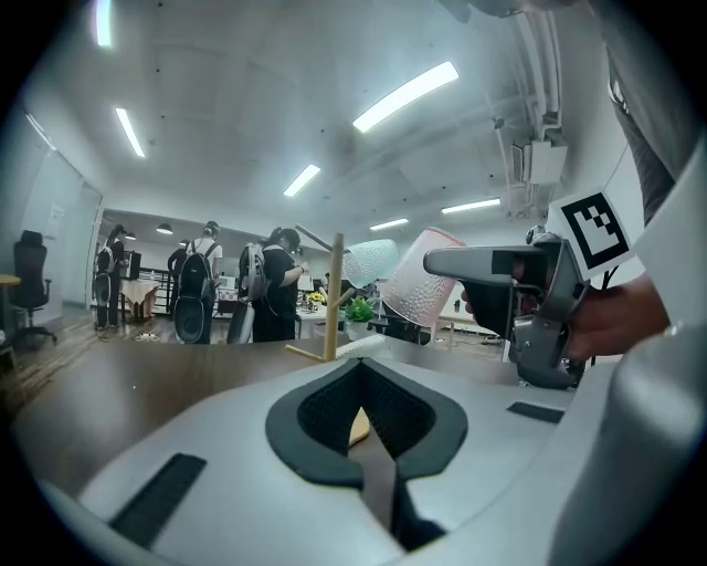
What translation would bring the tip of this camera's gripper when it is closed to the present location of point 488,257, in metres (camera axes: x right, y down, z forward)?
(0.098, -0.070, 0.000)

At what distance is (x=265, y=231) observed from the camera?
3948mm

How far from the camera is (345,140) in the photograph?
2.496m

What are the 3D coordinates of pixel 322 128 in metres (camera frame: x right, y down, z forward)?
(-0.557, -2.549, 2.250)

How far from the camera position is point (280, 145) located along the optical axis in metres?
2.582

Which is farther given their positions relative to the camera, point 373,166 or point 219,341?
point 373,166

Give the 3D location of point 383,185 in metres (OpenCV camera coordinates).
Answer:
(0.684, -2.180, 3.583)

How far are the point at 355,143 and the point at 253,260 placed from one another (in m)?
2.819

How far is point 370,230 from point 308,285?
4.722 meters

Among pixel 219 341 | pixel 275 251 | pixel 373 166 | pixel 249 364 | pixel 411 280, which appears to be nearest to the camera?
pixel 411 280

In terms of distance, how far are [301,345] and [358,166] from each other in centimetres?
361.7

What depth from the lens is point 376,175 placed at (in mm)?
3278

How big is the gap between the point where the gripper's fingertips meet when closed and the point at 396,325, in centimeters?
206.2

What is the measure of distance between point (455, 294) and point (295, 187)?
4.780m

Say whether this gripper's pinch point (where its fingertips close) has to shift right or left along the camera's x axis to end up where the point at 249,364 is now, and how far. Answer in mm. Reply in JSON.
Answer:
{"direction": "left", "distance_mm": 325}

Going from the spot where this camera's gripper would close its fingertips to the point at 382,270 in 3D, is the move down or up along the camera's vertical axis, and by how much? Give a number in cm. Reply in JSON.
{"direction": "up", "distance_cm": 6.7}

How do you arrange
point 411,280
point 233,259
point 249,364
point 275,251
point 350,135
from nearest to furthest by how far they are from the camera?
point 411,280, point 249,364, point 275,251, point 350,135, point 233,259

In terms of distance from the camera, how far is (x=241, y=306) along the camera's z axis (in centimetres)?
113.1

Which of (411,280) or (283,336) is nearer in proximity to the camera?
(411,280)

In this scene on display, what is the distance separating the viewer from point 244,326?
1.086 m

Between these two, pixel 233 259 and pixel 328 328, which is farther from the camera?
pixel 233 259

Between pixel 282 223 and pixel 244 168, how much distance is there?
1.698 meters

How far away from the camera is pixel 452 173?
274.8 cm

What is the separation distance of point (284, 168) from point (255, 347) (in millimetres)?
4039

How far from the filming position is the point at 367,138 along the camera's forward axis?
2397 mm

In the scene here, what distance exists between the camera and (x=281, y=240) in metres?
1.307

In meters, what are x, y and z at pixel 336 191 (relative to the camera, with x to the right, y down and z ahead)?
(-0.475, -2.239, 4.025)
